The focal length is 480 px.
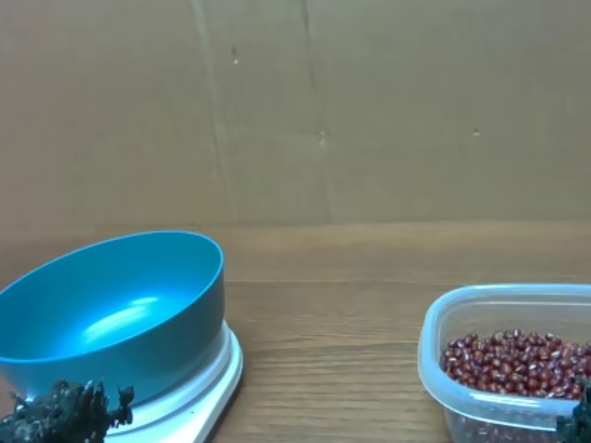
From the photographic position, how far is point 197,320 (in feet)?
1.046

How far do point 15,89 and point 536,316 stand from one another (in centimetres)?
74.6

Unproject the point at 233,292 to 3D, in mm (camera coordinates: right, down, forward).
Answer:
(-65, 77, 523)

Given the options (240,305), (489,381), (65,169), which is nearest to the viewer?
(489,381)

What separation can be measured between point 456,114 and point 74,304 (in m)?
0.442

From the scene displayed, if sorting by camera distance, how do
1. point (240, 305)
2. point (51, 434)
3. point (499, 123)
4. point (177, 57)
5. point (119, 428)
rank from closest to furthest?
point (51, 434) < point (119, 428) < point (240, 305) < point (499, 123) < point (177, 57)

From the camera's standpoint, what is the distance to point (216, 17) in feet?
1.968

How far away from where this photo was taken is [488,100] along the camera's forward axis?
0.536 m

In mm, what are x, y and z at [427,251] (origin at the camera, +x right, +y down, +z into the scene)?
(152, 34, 539)

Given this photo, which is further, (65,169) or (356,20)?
(65,169)

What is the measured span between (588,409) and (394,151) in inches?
20.72

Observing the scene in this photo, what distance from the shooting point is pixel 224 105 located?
0.641 meters

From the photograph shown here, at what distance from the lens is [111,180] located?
0.742 metres

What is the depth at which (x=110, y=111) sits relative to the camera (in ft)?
2.288

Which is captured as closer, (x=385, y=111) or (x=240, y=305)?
(x=240, y=305)

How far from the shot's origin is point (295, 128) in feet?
2.043

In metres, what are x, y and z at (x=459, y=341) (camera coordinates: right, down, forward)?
(0.113, 0.082, 0.318)

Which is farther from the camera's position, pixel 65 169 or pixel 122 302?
pixel 65 169

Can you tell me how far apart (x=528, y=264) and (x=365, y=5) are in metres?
0.337

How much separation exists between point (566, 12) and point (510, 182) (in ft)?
0.629

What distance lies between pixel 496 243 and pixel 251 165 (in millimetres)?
333

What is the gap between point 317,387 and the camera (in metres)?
0.367

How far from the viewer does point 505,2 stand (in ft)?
1.621
